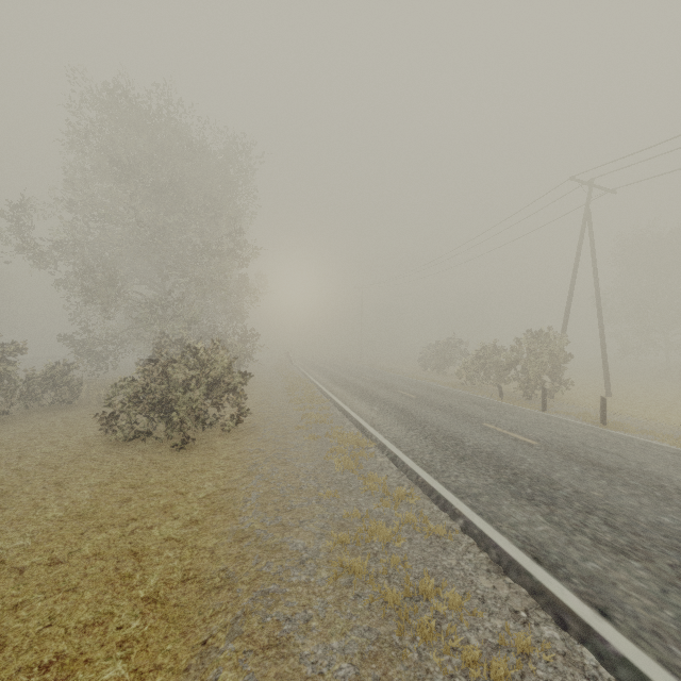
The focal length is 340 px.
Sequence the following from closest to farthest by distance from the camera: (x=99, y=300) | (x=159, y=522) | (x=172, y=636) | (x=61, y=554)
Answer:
(x=172, y=636) → (x=61, y=554) → (x=159, y=522) → (x=99, y=300)

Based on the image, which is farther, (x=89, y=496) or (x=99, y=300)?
(x=99, y=300)

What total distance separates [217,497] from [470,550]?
15.7ft

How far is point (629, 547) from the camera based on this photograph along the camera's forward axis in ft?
14.8

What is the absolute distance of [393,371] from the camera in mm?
30609

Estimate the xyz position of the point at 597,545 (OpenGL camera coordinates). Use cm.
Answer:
(346, -276, -458)

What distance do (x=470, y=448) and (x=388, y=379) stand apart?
1514 centimetres

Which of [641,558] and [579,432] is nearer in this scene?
[641,558]

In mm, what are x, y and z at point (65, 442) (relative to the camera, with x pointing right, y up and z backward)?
(-8608, -3180, -10656)

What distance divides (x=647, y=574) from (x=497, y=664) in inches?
97.0

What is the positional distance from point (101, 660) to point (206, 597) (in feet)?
3.52

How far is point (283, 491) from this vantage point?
6762mm

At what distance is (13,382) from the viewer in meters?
13.5

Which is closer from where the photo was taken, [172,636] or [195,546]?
[172,636]

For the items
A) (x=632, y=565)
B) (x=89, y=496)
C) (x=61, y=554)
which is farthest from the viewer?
(x=89, y=496)

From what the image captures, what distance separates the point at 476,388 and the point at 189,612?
62.9ft

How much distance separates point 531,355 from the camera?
18.2 meters

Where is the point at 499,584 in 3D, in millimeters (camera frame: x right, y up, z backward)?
(1931, -2964, -4133)

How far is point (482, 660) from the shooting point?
3.18 metres

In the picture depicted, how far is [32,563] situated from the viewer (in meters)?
4.86
